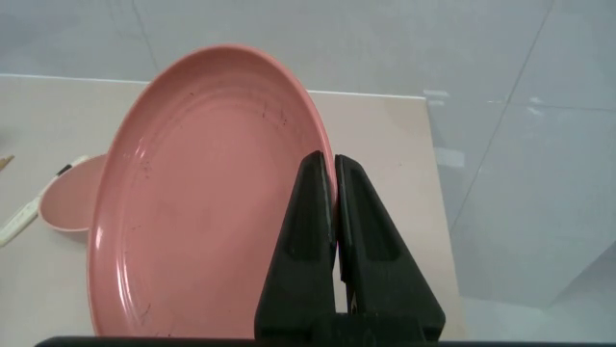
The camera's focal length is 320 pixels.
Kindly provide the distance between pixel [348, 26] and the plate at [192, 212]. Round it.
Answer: 53 centimetres
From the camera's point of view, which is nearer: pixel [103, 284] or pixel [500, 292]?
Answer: Pixel [103, 284]
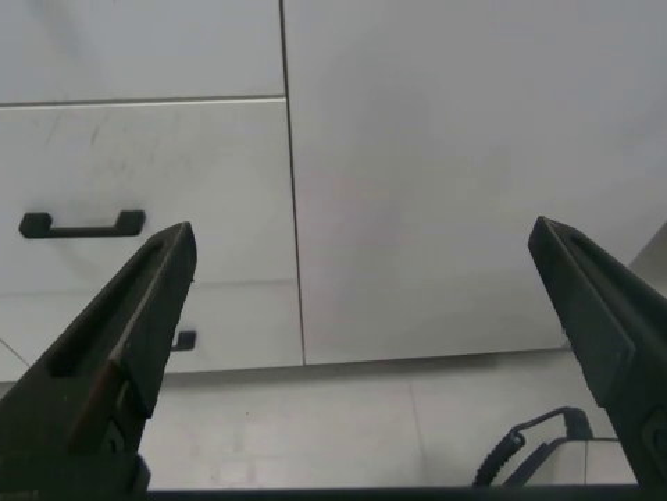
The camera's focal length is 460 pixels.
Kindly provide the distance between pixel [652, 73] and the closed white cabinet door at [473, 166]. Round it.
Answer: 14 centimetres
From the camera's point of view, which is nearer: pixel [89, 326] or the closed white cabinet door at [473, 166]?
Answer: Pixel [89, 326]
